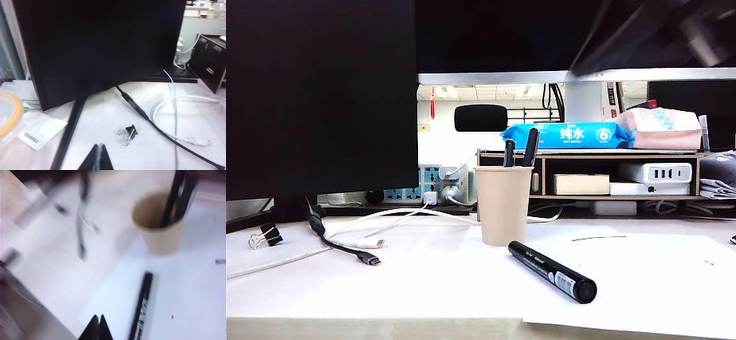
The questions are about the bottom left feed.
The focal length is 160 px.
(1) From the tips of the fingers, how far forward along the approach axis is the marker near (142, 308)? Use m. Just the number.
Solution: 0.107
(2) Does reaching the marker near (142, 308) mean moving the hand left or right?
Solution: right
